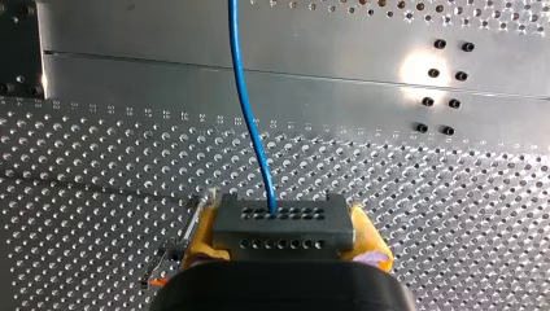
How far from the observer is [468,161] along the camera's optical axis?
45.4 cm

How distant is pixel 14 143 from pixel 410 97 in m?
0.447

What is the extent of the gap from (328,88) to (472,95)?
15.8 cm

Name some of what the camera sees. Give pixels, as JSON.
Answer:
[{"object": "dark grey connector", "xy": [283, 218]}, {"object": "blue cable", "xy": [249, 117]}]

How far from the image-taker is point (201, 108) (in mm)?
433

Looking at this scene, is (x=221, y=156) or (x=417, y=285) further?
(x=417, y=285)

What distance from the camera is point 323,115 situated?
43.7 cm

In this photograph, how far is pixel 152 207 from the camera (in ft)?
1.542

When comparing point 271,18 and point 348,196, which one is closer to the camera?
point 271,18

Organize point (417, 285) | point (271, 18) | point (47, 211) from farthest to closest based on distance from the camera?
point (417, 285) > point (47, 211) > point (271, 18)

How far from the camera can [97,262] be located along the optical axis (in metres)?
0.493

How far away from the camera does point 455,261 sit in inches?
19.49

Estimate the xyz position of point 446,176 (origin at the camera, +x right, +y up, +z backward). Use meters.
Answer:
(0.200, -0.012, -0.460)

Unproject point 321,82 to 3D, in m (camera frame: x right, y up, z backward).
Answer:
(0.048, 0.092, -0.425)

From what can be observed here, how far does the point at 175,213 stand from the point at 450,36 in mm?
365

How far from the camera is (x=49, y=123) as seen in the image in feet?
1.435

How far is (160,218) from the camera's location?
47.4 cm
